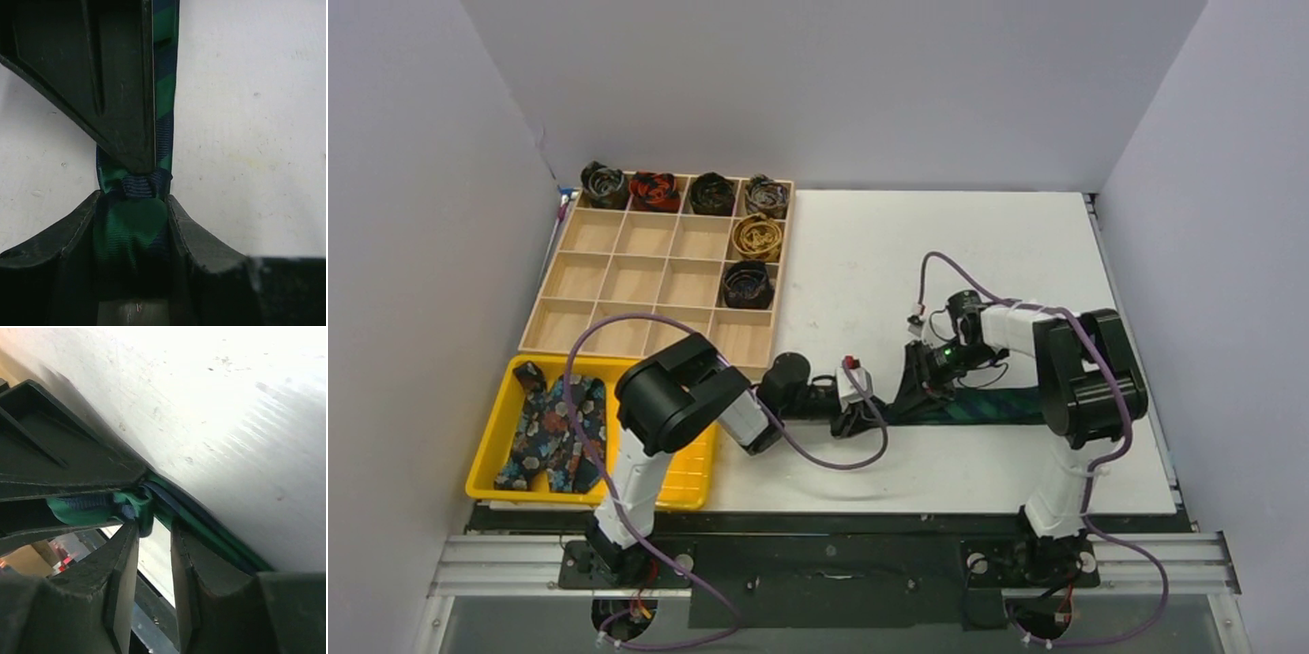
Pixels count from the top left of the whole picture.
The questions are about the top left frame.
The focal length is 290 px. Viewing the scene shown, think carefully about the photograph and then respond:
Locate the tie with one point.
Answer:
[133, 238]

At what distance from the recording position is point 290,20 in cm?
23.7

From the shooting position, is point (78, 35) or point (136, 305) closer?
point (78, 35)

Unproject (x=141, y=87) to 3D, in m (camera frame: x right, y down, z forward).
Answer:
(-0.009, -0.030, 0.116)

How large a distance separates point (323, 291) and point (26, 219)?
14.4 centimetres

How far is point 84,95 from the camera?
0.382 feet

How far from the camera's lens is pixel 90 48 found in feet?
0.357

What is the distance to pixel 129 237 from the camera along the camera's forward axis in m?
0.103

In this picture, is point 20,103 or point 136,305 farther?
point 20,103

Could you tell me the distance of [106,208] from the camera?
11.1 cm

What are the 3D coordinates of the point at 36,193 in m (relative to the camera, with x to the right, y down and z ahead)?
(-0.067, 0.016, 0.153)

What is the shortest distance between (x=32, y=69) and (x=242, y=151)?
4.70 inches

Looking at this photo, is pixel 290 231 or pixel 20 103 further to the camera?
pixel 20 103

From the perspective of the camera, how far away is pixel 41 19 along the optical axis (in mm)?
107

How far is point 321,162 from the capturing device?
17.5 cm

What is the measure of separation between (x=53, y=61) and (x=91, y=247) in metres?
0.073

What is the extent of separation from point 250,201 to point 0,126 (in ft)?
0.497

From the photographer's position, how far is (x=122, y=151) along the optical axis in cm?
12.3
